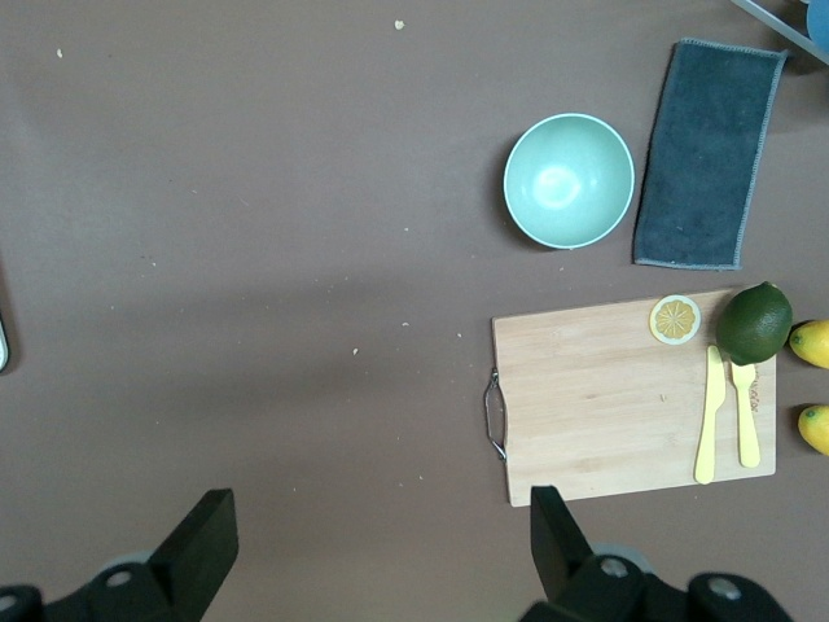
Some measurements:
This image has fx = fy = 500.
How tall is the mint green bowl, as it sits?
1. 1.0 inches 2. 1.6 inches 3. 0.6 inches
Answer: 2. 1.6 inches
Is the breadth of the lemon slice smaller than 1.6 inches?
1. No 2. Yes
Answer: 1. No
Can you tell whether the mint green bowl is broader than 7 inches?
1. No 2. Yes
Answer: 1. No
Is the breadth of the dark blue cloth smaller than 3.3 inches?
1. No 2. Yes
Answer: 1. No
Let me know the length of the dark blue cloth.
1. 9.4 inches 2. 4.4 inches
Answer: 1. 9.4 inches
